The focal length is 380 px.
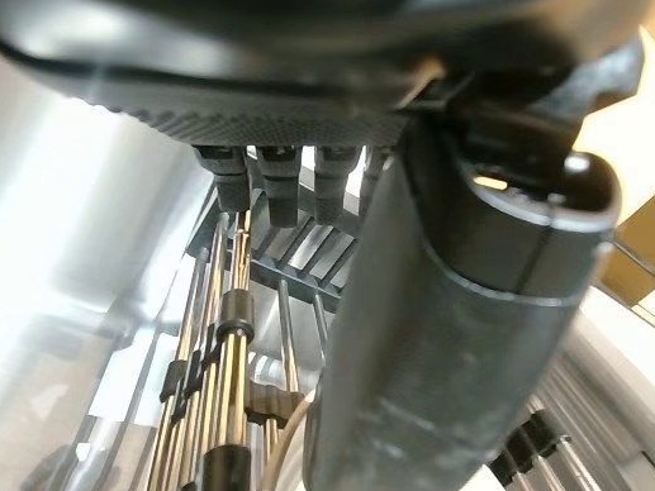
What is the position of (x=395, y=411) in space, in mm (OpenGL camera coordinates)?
(12, -30, -68)

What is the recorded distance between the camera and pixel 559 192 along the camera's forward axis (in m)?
0.054

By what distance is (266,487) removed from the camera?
12.1 centimetres

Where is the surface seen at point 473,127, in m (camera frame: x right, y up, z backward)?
(0.020, 0.016, -0.054)

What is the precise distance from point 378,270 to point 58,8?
52 millimetres

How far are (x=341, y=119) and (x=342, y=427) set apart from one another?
0.059 m

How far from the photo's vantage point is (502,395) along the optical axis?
0.063m

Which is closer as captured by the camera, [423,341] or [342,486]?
[423,341]

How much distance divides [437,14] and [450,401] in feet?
0.187

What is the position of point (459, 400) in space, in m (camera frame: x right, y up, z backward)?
(0.022, -0.026, -0.064)

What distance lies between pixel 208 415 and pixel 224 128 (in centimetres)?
10.2

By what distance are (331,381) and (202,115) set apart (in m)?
0.056

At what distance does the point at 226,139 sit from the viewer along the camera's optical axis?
0.077 metres

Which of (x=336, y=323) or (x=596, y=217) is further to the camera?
(x=336, y=323)

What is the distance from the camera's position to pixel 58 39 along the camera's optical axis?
0.155 ft

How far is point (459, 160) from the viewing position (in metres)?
0.052

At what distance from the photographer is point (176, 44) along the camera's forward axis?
4.6 cm

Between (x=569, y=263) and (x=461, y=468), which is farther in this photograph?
(x=461, y=468)

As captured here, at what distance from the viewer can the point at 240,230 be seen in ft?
0.701

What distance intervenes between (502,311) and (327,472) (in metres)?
0.058

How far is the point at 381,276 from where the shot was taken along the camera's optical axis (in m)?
0.062
